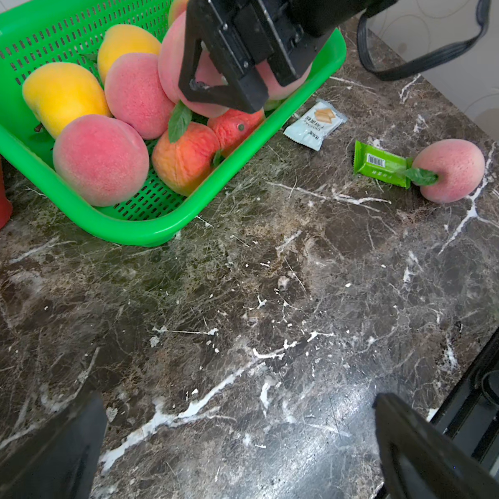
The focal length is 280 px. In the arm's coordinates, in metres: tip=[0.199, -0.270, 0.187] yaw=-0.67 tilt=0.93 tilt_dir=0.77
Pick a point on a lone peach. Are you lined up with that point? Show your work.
Lone peach: at (450, 168)
Going straight down, the gripper lands at: (205, 396)
Error right in the image ≈ 0.284 m
Error up in the image ≈ 0.230 m
Image right, in the arm's axes = (cos(yaw), sin(yaw)) = (cos(-0.67), sin(-0.67)) = (0.784, -0.621)
Image up, in the arm's axes = (-sin(yaw), cos(yaw)) = (0.621, 0.784)
Move = error right · image right + error up · image up = 0.284 · (0.784, -0.621) + 0.230 · (0.621, 0.784) = (0.365, 0.004) m
New position = tip + move = (0.199, -0.270) + (0.365, 0.004) = (0.564, -0.266) m
Length of the move = √(0.365² + 0.004²) = 0.365 m
Lined up (within 0.02 m)? 0.365 ≥ 0.02, so no
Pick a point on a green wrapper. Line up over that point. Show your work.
Green wrapper: at (382, 164)
Going straight down, the gripper lands at: (205, 396)
Error right in the image ≈ 0.230 m
Error up in the image ≈ 0.264 m
Image right, in the arm's axes = (cos(yaw), sin(yaw)) = (cos(-0.67), sin(-0.67)) = (0.784, -0.621)
Image up, in the arm's axes = (-sin(yaw), cos(yaw)) = (0.621, 0.784)
Move = error right · image right + error up · image up = 0.230 · (0.784, -0.621) + 0.264 · (0.621, 0.784) = (0.344, 0.064) m
New position = tip + move = (0.199, -0.270) + (0.344, 0.064) = (0.543, -0.206) m
Length of the move = √(0.344² + 0.064²) = 0.350 m
Lined up to begin with (within 0.02 m)? 0.350 ≥ 0.02, so no
